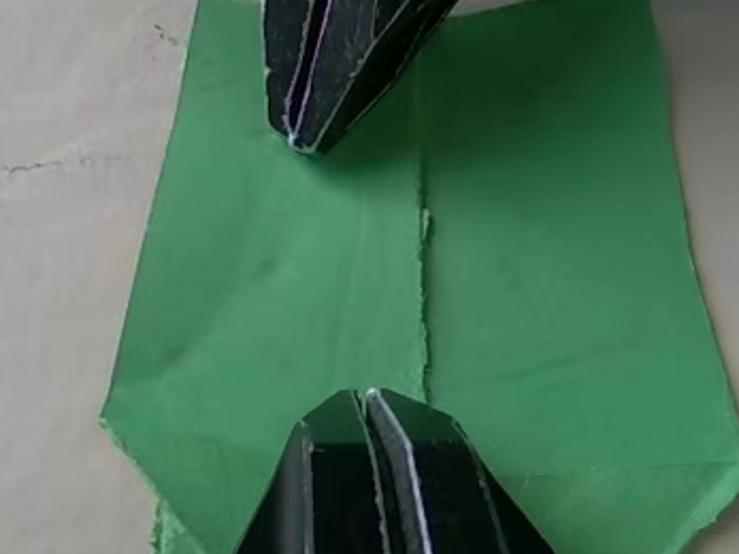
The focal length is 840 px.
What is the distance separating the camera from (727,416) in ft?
0.35

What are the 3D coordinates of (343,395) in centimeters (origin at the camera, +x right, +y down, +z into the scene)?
(-0.3, 1.4, 9.6)

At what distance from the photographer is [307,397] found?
105 mm

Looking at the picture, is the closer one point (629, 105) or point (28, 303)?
point (28, 303)

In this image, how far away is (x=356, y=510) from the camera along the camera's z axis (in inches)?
2.74

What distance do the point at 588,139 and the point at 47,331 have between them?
3.26 inches

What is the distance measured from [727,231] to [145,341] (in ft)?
0.27

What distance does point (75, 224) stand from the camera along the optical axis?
0.395ft

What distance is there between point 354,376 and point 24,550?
4.6 centimetres

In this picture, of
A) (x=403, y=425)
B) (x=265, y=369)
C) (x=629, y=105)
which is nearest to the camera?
(x=403, y=425)

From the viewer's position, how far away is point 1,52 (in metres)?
0.14

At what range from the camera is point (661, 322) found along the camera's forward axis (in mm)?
114

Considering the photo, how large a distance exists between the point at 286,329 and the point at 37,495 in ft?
0.12

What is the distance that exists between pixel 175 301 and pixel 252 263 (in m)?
0.01

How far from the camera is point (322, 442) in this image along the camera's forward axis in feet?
0.27

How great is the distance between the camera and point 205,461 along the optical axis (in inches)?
3.98

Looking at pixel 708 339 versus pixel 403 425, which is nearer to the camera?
pixel 403 425

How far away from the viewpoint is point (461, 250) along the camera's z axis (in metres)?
0.12

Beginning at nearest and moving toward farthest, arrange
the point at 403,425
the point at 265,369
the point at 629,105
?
the point at 403,425, the point at 265,369, the point at 629,105

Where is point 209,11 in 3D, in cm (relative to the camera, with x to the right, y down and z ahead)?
(-2.7, -4.4, 14.3)

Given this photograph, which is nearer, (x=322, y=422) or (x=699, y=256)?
(x=322, y=422)

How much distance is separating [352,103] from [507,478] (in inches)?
2.14

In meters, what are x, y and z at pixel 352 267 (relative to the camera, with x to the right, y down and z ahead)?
(-0.002, -0.001, 0.116)
